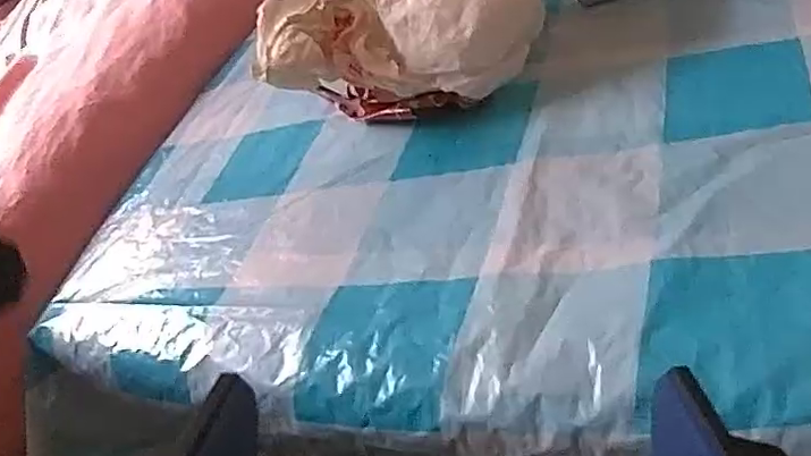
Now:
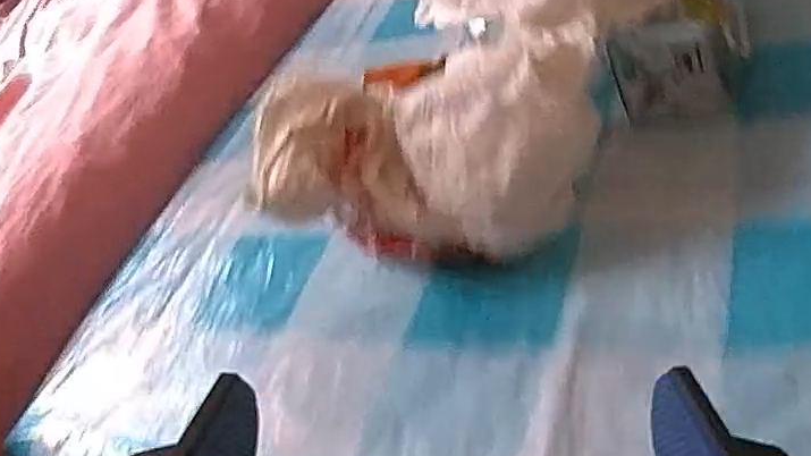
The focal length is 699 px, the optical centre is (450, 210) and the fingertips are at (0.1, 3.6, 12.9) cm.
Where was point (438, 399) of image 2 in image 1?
[421, 213]
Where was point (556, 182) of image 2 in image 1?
[513, 33]
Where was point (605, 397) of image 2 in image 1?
[563, 190]
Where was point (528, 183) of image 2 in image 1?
[488, 33]
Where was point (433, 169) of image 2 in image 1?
[410, 35]
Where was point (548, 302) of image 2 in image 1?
[512, 131]
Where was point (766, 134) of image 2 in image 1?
out of view
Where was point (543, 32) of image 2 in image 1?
out of view
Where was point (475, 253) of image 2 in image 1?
[448, 96]
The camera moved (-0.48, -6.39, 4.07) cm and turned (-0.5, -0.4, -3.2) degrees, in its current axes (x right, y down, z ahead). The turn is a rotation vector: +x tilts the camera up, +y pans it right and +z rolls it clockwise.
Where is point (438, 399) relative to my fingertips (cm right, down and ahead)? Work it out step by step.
Match in image 1: (421, 213)
Lens distortion: small
Without the rotation = (421, 213) rotated by (0.5, 0.4, 3.2) degrees = (426, 205)
Disparity in y = 205 - 399 = -194 px
Pixels from centre = 205 - 210 = -5 px
Depth = (focal length × move down - pixels from centre × move ahead) / disparity = (699 × (-6.39) - (-5) × 4.07) / (-194) = (-4466.61 - (-20.35)) / (-194) = -4446.26 / (-194) = 22.9 cm
Right of the camera ≈ -0.4 cm
Down from the camera ≈ 6.4 cm
Offset = (right, down, depth) - fingertips = (-0.4, 6.4, 22.9) - (0.1, 3.6, 12.9) = (-0.5, 2.8, 10.0) cm
Is that point where the fingertips would close? no
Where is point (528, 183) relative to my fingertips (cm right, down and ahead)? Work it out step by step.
Match in image 1: (488, 33)
Lens distortion: small
Without the rotation = (488, 33) rotated by (0.5, 0.4, 3.2) degrees = (503, 29)
Disparity in y = 29 - 183 = -154 px
Pixels from centre = 29 - 210 = -181 px
Depth = (focal length × move down - pixels from centre × move ahead) / disparity = (699 × (-6.39) - (-181) × 4.07) / (-154) = (-4466.61 - (-736.67)) / (-154) = -3729.94 / (-154) = 24.2 cm
Right of the camera = (x - centre x) × depth / focal length = (528 - 450) × 24.2 / 699 = 2.7 cm
Down from the camera = (y - centre y) × depth / focal length = (183 - 210) × 24.2 / 699 = -0.9 cm
Offset = (right, down, depth) - fingertips = (2.7, -0.9, 24.2) - (0.1, 3.6, 12.9) = (2.6, -4.5, 11.3) cm
Is that point where the fingertips would close? no
